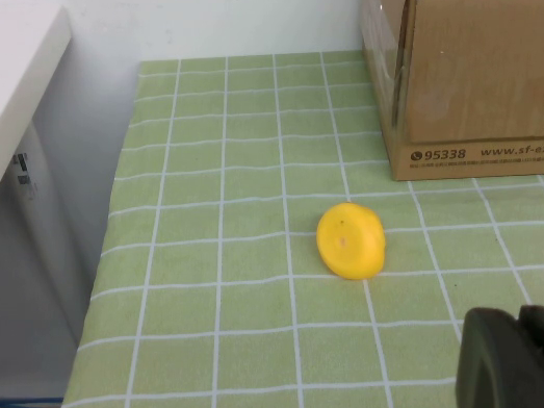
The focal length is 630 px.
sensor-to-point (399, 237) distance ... 40.4 centimeters
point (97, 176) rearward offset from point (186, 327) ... 31.8 centimeters
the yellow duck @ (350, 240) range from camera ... 37.0 centimeters
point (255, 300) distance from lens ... 37.0 centimeters
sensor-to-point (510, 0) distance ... 35.4 centimeters
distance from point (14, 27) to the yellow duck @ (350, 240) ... 35.2 centimeters
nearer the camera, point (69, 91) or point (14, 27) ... point (14, 27)
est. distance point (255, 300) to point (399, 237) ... 10.4 centimeters
